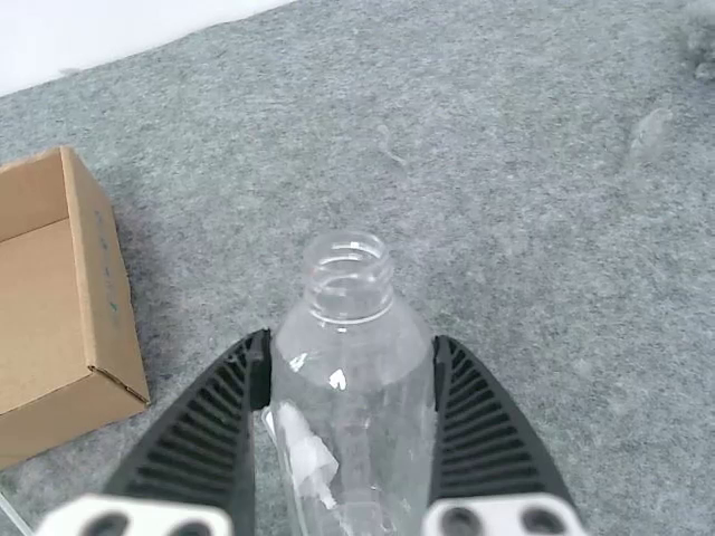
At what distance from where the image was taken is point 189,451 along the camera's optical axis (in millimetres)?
91

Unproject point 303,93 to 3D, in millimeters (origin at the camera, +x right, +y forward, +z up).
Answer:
(-58, 450, 157)

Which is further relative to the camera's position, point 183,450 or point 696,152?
point 696,152

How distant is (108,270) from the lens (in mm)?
302

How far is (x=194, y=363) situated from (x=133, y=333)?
0.041 meters

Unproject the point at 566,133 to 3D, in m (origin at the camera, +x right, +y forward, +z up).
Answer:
(0.159, 0.406, 0.109)

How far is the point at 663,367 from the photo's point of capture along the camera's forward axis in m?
0.285

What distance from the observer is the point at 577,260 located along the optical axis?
1.088 feet

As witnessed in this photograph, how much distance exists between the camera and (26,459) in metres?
0.266

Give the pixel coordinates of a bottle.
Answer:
(349,391)

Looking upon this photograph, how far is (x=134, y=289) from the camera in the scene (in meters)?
0.331

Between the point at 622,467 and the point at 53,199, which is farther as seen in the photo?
the point at 53,199

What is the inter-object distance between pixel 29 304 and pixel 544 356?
0.320 meters

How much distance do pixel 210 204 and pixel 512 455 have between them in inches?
12.82

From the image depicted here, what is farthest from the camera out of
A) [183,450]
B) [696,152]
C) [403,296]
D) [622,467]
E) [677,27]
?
[677,27]

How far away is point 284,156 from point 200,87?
0.127 metres

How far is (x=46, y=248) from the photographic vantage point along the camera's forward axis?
1.130 ft

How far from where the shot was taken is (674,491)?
246 mm
